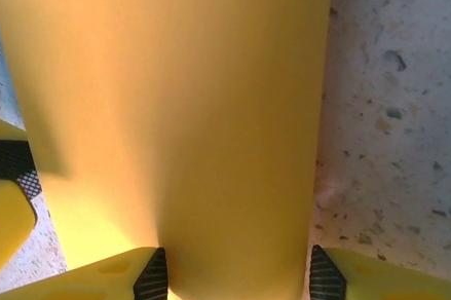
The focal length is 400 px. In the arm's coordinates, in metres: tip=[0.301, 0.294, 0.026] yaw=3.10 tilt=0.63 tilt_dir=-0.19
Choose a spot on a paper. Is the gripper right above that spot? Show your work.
Paper: pixel (159, 71)
Where the gripper would land: (238, 266)
Offset right in the image: about -0.010 m
Offset up in the image: about 0.047 m
Image right, in the arm's axes = (cos(yaw), sin(yaw)) = (cos(3.10), sin(3.10)) = (-0.999, 0.042)
Image up, in the arm's axes = (-sin(yaw), cos(yaw)) = (-0.042, -0.999)
Move = offset right * image right + offset up * image up = -0.010 * (-0.999, 0.042) + 0.047 * (-0.042, -0.999) = (0.008, -0.047) m
Goal = tip + move = (0.301, 0.294) + (0.008, -0.047) = (0.309, 0.247) m
Length of the move = sqrt(0.008^2 + (-0.047)^2) = 0.048 m
Lined up (within 0.02 m)? 0.048 >= 0.02, so no
